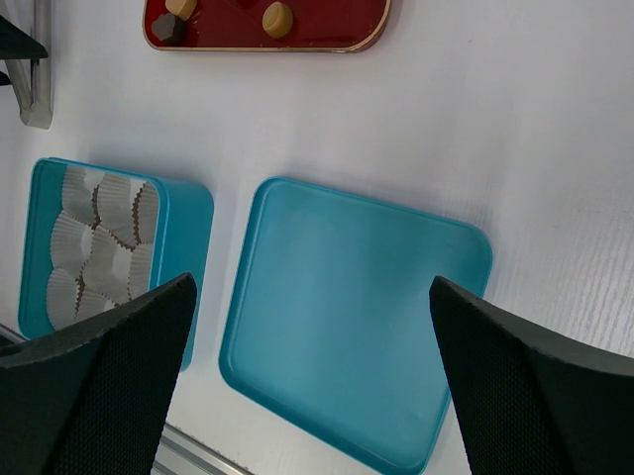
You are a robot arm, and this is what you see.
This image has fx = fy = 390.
How far back from the lens is the red tray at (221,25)? -> about 33.9cm
How far back from the lens is the teal box at (185,203)? -> about 31.8cm
Would the gripper have to move left or right to meet the red tray? -> left
State whether the teal box at (185,203) appears left or right of the gripper. -> left
